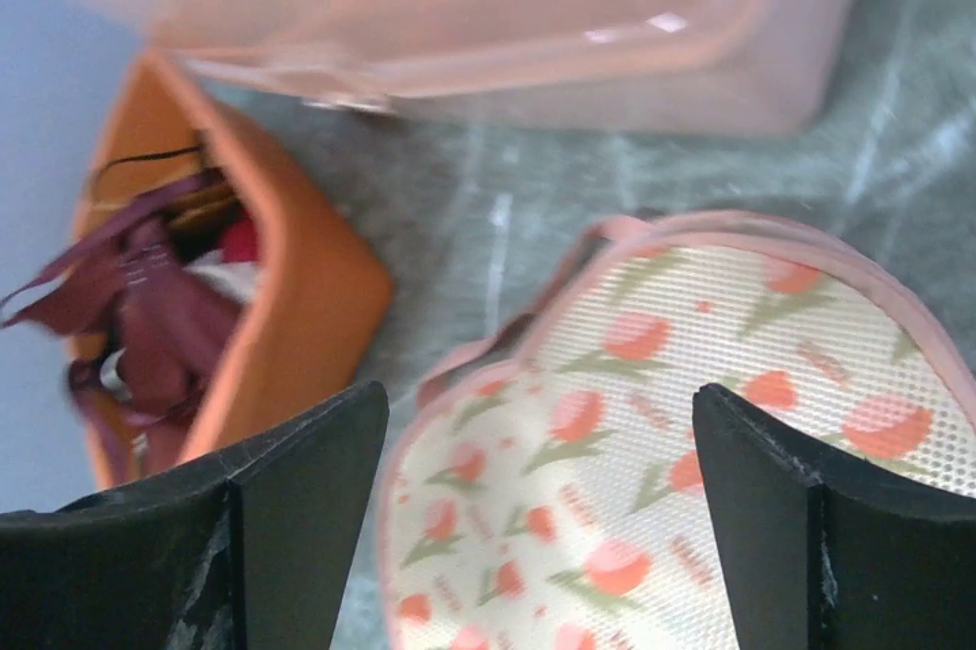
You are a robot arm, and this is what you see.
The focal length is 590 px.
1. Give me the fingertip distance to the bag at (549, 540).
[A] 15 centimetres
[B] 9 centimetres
A
